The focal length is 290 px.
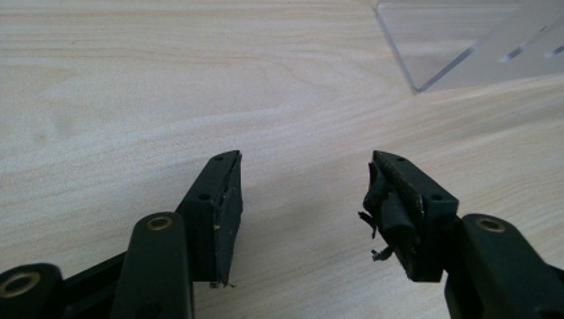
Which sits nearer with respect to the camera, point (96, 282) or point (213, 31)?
point (96, 282)

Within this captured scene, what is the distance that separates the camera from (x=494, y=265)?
53mm

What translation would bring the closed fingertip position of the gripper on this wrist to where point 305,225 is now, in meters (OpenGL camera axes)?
(0.001, -0.021, -0.013)

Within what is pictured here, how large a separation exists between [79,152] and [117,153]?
0.014 meters

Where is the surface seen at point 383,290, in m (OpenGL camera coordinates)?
(0.044, -0.057, -0.125)

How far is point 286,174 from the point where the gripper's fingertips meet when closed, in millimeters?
21

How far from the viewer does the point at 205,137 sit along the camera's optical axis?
0.129 metres

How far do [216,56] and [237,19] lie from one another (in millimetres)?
28

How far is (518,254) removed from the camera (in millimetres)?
56

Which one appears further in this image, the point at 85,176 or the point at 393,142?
the point at 393,142

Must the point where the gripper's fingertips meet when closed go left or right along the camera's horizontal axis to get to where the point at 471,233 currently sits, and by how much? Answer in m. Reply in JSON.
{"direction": "right", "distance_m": 0.031}

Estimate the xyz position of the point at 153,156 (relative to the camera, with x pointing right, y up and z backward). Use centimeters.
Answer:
(-5.4, 0.2, -12.1)

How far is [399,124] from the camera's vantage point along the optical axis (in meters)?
0.156

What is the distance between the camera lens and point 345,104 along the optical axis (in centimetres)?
15.1

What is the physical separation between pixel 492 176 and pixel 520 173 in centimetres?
2.2

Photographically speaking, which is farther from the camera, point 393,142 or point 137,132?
point 393,142

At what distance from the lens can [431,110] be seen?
16.6 cm

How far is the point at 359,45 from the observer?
169 mm

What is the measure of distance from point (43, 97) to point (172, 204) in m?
0.069

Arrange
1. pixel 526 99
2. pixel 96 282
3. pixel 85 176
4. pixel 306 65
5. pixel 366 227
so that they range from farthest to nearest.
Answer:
pixel 526 99
pixel 306 65
pixel 366 227
pixel 85 176
pixel 96 282

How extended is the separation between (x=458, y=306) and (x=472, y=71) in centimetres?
14.0

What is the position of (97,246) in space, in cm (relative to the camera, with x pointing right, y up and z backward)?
(-6.8, -3.2, -10.5)

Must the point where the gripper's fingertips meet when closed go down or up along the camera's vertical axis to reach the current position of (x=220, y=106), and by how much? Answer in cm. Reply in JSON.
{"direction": "up", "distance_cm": 3.2}

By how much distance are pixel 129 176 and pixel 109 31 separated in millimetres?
73

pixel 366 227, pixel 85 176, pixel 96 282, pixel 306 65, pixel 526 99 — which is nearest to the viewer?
pixel 96 282

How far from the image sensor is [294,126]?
141mm

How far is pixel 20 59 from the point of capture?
12.1 centimetres
